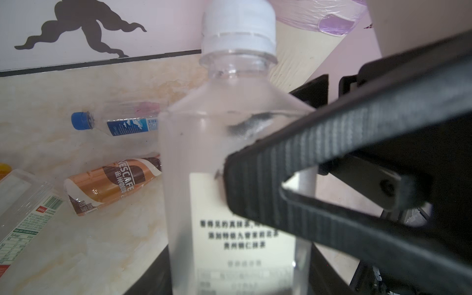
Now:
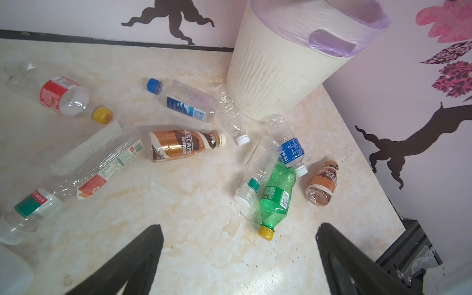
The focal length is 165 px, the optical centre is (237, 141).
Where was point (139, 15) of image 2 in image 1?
[39, 33]
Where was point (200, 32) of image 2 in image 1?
[130, 41]
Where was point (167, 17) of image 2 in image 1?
[79, 29]
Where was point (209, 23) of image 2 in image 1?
[138, 29]
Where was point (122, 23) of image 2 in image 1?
[16, 47]
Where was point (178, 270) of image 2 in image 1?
out of view
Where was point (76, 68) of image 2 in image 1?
out of view
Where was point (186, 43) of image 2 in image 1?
[117, 56]
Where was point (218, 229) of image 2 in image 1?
hidden
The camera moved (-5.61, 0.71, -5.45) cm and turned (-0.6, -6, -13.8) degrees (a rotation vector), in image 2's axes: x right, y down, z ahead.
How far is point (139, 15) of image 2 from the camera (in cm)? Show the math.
In image 1: (39, 33)
Lens distortion: small, but non-square pixels can throw off triangulation
Depth by eye ~ 42.9 cm
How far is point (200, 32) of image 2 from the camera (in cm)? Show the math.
In image 1: (130, 41)
Lens distortion: small, but non-square pixels can throw off triangulation
Depth by eye ~ 52.7 cm
